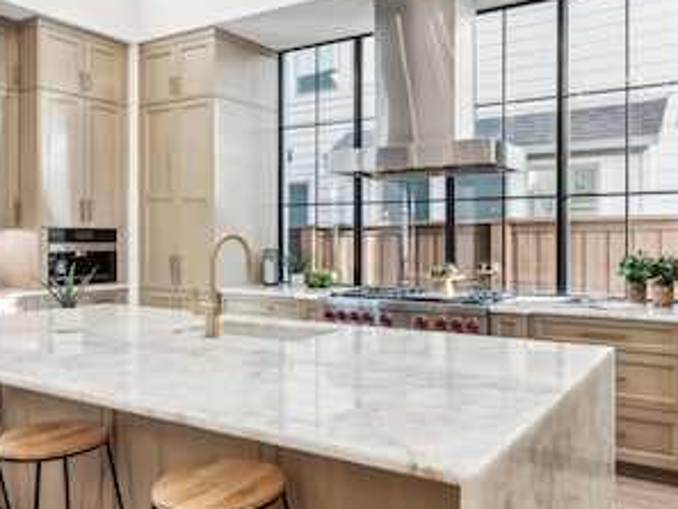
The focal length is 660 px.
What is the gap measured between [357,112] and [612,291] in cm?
234

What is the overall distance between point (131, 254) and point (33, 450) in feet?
11.7

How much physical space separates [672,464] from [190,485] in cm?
254

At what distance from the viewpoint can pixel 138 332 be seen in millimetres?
2570

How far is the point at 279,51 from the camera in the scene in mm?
5540

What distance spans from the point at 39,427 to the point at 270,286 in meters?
3.21

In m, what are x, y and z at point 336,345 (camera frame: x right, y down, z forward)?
(0.00, 0.30, 2.19)

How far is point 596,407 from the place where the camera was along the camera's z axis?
1921mm

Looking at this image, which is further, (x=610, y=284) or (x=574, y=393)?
(x=610, y=284)

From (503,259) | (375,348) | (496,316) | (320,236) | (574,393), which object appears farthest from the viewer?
(320,236)

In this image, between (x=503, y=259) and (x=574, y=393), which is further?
(x=503, y=259)

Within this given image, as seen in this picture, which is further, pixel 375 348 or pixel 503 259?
pixel 503 259

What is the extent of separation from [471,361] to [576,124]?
2641 millimetres

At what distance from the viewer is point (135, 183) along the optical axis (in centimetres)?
534

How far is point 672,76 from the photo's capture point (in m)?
3.71

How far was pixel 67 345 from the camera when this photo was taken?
229cm

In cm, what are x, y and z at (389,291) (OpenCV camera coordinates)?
(34, 24, 435)

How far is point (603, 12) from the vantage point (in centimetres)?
395

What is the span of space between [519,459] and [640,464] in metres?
2.37

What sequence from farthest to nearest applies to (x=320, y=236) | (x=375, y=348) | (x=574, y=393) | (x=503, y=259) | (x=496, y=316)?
1. (x=320, y=236)
2. (x=503, y=259)
3. (x=496, y=316)
4. (x=375, y=348)
5. (x=574, y=393)

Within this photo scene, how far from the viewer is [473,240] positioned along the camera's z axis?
451 centimetres

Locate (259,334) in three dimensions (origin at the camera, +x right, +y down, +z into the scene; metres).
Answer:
(-0.32, 0.32, 2.68)

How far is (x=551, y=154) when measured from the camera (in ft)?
13.5
